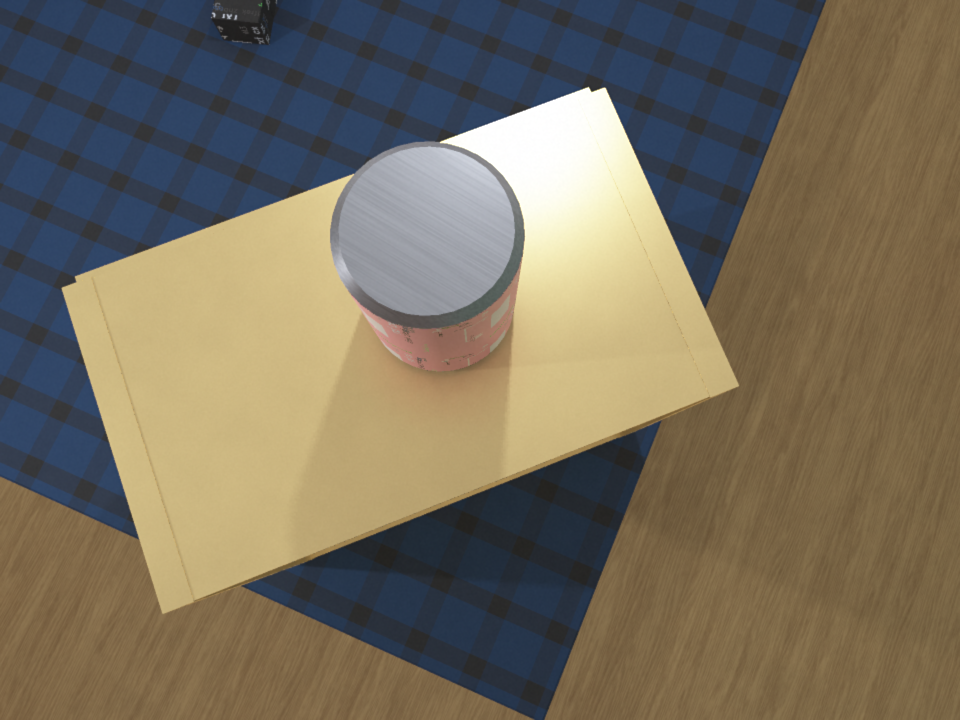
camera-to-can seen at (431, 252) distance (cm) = 29.7
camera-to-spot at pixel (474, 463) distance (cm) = 39.3
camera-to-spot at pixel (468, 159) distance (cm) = 30.3
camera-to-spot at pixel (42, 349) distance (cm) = 68.6
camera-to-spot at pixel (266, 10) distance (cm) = 71.5
